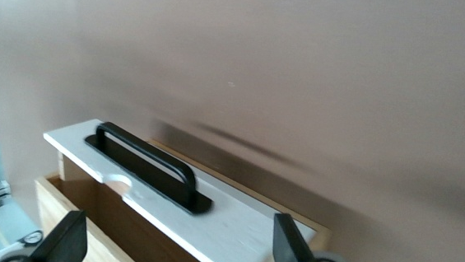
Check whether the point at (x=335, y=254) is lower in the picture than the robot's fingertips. yes
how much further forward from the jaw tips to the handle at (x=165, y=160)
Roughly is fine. 6 in
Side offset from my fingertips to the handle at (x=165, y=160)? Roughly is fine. left 1 in
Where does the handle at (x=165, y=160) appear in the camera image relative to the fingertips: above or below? above
